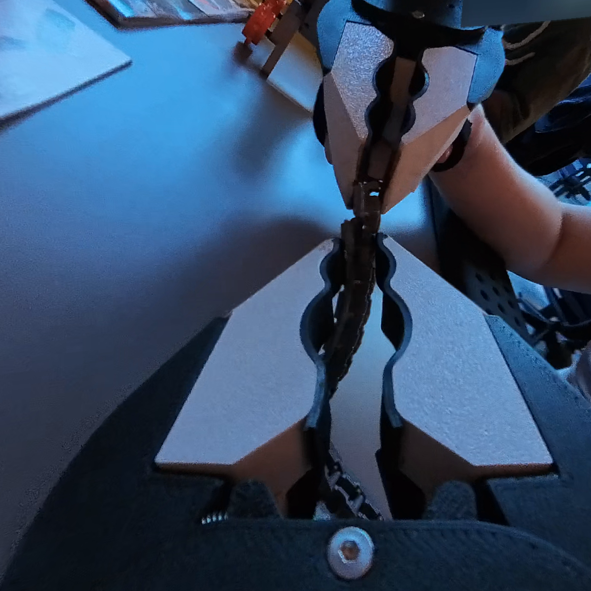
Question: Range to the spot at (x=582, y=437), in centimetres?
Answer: 6.1 centimetres

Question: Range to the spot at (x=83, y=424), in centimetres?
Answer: 13.4 centimetres

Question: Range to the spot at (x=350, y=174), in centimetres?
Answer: 14.5 centimetres

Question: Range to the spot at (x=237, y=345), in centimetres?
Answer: 9.2 centimetres

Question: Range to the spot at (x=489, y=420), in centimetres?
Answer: 6.7 centimetres

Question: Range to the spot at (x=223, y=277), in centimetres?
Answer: 19.5 centimetres

